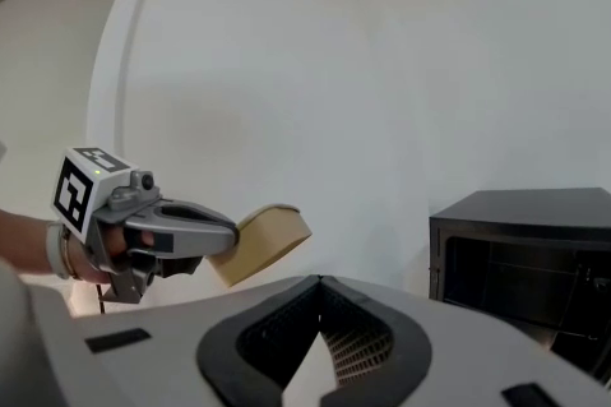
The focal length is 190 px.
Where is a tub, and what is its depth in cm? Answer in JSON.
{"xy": [263, 241], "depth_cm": 18.8}
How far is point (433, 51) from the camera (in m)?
0.577
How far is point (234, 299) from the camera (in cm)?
6.8
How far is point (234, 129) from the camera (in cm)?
50.1
